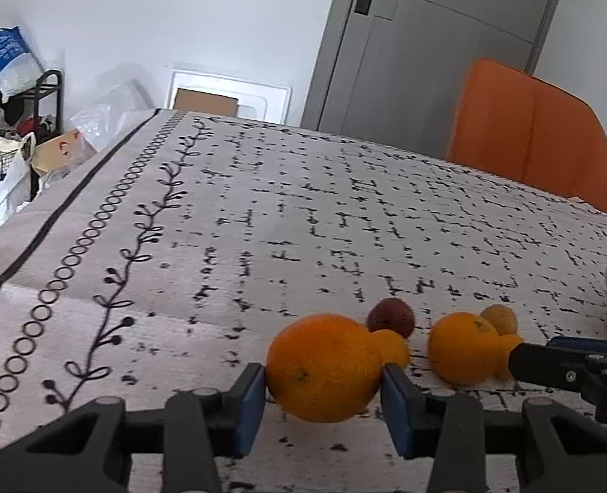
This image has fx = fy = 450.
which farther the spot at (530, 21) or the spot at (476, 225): the spot at (530, 21)
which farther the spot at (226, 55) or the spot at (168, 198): the spot at (226, 55)
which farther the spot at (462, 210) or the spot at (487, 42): the spot at (487, 42)
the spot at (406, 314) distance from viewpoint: 22.2 cm
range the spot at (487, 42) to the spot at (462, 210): 150.7 cm
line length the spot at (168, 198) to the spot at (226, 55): 145.0 cm
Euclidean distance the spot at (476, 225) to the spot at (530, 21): 164.1 cm
